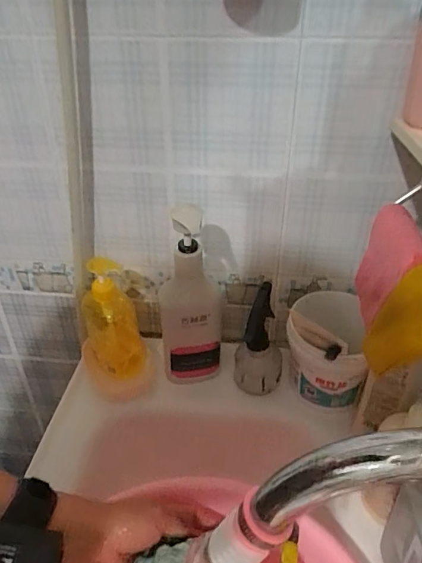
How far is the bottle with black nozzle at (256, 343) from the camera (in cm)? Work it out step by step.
Opposite edges: (264, 281), (255, 395)
Real span ≈ 16.1 cm
Apparent span = √((264 - 255)² + (395 - 281)²) = 114 px
Focal length ≈ 440 px
Depth = focal length × real span / apparent span = 440 × 16.1 / 114 = 62.1 cm
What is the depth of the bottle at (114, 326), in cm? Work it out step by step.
Opposite edges: (110, 259), (115, 380)
Real span ≈ 17.1 cm
Apparent span = √((115 - 110)² + (380 - 259)²) = 121 px
Depth = focal length × real span / apparent span = 440 × 17.1 / 121 = 62.2 cm
